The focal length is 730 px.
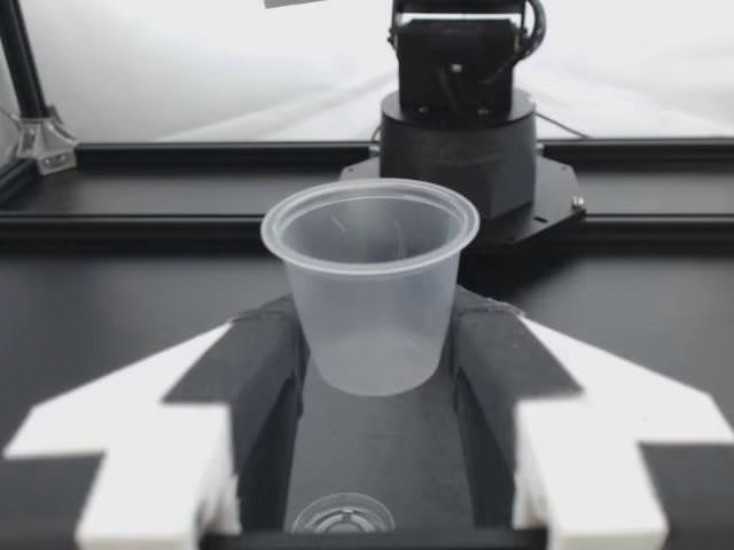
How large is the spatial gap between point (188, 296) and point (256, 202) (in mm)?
168

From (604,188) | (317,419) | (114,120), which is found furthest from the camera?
(114,120)

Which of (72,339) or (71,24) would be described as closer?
(72,339)

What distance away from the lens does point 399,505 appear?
0.338m

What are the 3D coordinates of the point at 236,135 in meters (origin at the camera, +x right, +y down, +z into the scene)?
(-0.186, -0.165, 0.892)

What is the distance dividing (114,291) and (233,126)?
41.3 centimetres

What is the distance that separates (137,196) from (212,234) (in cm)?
14.4

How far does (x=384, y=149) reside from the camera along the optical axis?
22.25 inches

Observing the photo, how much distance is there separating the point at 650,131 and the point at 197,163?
0.498 metres

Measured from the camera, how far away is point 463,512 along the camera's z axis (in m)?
0.333

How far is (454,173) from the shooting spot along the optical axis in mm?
530

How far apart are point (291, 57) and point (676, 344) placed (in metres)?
0.605

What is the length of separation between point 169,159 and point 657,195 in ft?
1.569

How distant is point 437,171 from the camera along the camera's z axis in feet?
1.746

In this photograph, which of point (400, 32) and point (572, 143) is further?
point (572, 143)

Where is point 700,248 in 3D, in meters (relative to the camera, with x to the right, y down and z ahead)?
(0.231, -0.017, 0.546)

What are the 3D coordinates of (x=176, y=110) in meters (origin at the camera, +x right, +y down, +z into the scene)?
(-0.251, -0.189, 0.859)

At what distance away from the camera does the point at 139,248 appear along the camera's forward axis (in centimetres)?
58.0

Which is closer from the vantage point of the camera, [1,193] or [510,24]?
[510,24]

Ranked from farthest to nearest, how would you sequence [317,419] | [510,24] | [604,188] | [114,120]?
[114,120]
[604,188]
[510,24]
[317,419]

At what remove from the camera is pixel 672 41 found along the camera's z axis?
80.5cm

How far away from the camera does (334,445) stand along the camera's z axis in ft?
1.228

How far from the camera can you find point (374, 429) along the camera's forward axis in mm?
384
